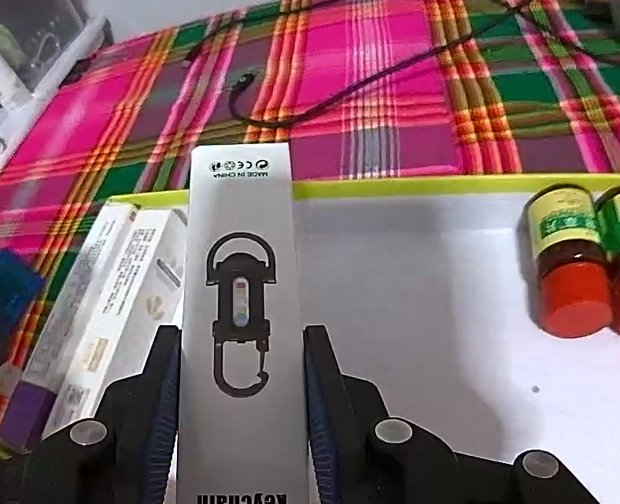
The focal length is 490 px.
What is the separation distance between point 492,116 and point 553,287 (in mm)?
130

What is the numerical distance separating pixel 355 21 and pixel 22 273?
0.312m

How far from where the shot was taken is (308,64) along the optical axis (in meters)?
0.337

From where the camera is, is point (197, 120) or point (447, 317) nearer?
point (447, 317)

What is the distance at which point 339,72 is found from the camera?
1.055 ft

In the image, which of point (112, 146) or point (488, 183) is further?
point (112, 146)

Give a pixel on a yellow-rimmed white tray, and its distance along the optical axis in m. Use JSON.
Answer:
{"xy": [439, 302], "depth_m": 0.199}

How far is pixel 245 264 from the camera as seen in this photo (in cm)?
12.3

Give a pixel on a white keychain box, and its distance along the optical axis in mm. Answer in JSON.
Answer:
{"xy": [241, 333], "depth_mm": 114}

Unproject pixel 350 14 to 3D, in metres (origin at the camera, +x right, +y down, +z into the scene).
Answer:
(0.038, -0.193, 0.365)

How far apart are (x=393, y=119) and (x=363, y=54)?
81mm

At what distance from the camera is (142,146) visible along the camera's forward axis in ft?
1.103

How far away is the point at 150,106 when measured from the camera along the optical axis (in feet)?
1.208

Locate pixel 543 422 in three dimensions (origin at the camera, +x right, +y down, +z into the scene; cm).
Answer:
(8.8, 6.4, 15.9)

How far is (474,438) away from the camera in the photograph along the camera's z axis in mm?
164

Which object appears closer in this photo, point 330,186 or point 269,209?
point 269,209

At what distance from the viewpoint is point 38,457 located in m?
0.067

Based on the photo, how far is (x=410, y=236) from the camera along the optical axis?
0.222 meters
